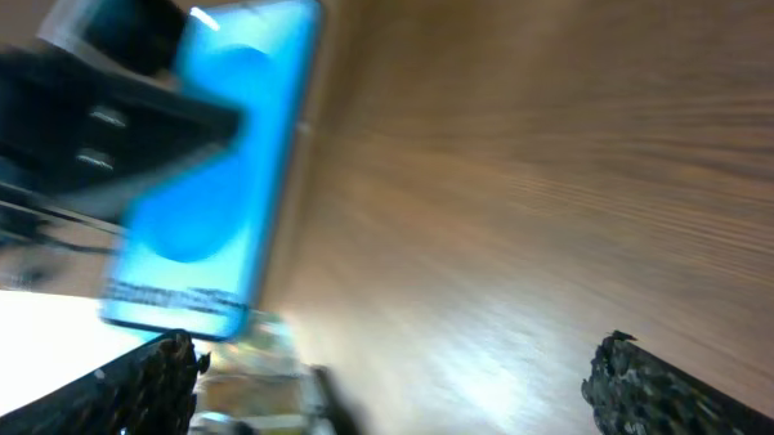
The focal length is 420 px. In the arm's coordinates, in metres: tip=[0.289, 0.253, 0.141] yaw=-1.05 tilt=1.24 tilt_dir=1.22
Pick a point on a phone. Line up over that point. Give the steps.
Phone: pixel (187, 267)
Where the gripper would land: (743, 363)
Error right in the image ≈ -0.096 m
Error up in the image ≈ 0.034 m
Image right, in the arm's axes = (cos(yaw), sin(yaw)) = (cos(-1.05), sin(-1.05)) = (0.498, -0.867)
Image up, in the arm's axes = (-sin(yaw), cos(yaw)) = (0.867, 0.498)
Move = error right · image right + error up · image up = -0.096 · (0.498, -0.867) + 0.034 · (0.867, 0.498) = (-0.018, 0.100) m
Goal = tip + move = (0.289, 0.253) + (-0.018, 0.100) = (0.271, 0.353) m
Distance to move = √((-0.018)² + 0.100²) = 0.102 m
Lined up already (within 0.02 m)? 0.102 ≥ 0.02, so no
